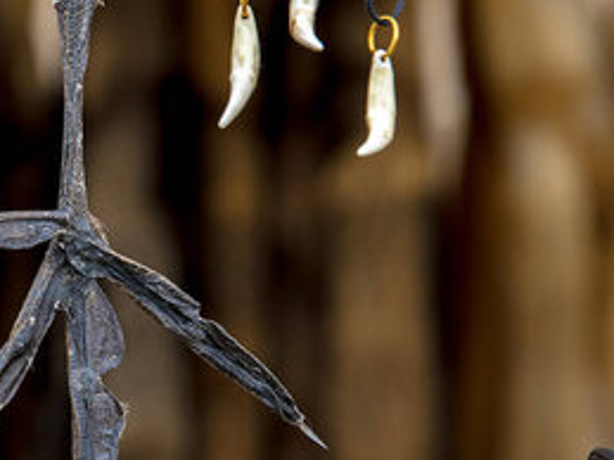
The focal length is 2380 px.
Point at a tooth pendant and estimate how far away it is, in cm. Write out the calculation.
Location: (242, 62)
Edge pixels: (228, 124), (247, 3)
Size in the image = √((247 − 228)² + (124 − 3)²) = 122 px
Physical size ≈ 2.5 cm
Distance from the camera = focal length × physical size / size in the image = 2380 × 2.5 / 122 = 48.8 cm
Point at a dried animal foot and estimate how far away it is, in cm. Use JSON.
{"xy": [86, 330], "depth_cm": 46.8}
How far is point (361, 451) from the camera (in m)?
0.698
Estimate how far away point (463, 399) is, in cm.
70.7
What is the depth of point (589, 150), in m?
0.699
